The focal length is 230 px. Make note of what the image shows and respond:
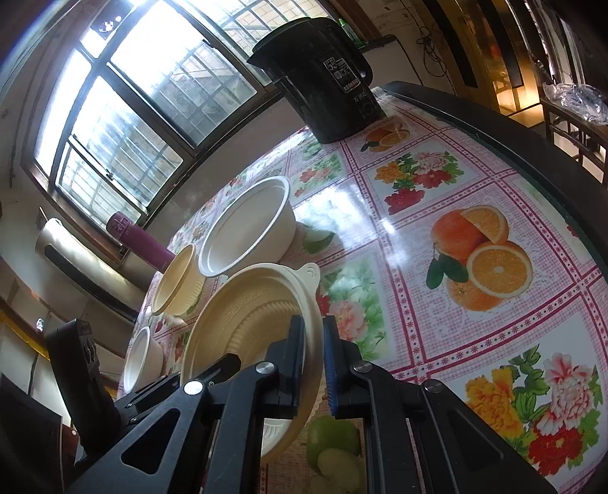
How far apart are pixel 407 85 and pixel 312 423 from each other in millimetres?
599

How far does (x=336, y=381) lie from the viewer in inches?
2.89

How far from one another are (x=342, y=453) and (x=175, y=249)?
27.75 inches

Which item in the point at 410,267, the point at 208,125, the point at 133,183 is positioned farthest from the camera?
the point at 133,183

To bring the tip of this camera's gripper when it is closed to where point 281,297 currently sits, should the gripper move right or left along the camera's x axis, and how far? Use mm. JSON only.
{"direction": "left", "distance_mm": 24}

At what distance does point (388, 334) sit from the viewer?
144 mm

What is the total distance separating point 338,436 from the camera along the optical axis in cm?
11.8

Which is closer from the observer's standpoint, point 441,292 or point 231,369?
point 441,292

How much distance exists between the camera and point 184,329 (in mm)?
321

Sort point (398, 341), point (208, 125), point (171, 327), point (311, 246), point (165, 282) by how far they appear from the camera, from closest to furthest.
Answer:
point (398, 341) → point (311, 246) → point (171, 327) → point (165, 282) → point (208, 125)

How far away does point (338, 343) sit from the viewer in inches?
3.73

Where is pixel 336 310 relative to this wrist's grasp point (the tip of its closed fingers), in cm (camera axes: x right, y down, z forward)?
(1.9, 0.2, 5.4)

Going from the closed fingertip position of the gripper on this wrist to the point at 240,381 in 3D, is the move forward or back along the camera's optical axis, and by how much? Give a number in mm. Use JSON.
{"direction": "back", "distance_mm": 59}

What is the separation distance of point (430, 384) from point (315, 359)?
0.054 m

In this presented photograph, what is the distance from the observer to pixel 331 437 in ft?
0.394

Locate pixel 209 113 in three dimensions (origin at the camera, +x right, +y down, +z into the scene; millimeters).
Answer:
(-638, -942, 1171)

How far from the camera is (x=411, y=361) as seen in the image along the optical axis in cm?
12.3

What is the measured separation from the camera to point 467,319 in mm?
115

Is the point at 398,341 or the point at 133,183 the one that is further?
the point at 133,183

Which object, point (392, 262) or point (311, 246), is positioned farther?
point (311, 246)

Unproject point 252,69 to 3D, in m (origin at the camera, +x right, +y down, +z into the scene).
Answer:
(-0.316, -1.046, 0.922)

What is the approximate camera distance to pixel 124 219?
0.423 metres

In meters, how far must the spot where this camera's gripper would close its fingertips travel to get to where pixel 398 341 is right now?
0.058

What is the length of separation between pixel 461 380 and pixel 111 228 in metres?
0.647

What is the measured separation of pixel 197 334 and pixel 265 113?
46.56 inches

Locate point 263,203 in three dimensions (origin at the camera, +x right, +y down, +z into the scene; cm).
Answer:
(-6.5, -8.0, 31.1)

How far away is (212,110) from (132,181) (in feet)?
2.771
